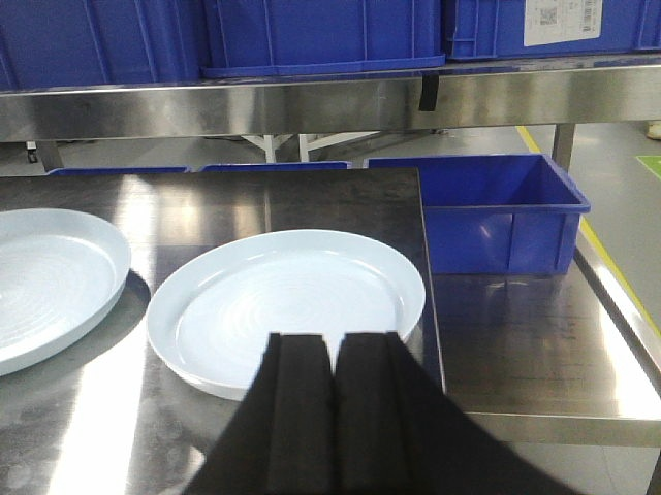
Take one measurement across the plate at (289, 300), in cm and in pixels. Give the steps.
Physical span ~ 18.0 cm
Edge pixels: (155, 350), (406, 258)
Span in the image = sqrt((406 - 155)**2 + (350 - 258)**2) = 267 px
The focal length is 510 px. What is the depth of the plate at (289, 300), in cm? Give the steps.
Distance from the camera = focal length * physical span / span in the image = 510 * 18.0 / 267 = 34.4 cm
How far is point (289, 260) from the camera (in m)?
0.412
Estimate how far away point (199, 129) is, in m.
0.616
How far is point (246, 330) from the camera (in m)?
0.341
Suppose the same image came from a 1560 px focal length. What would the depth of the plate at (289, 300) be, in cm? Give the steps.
Distance from the camera = focal length * physical span / span in the image = 1560 * 18.0 / 267 = 105.2 cm
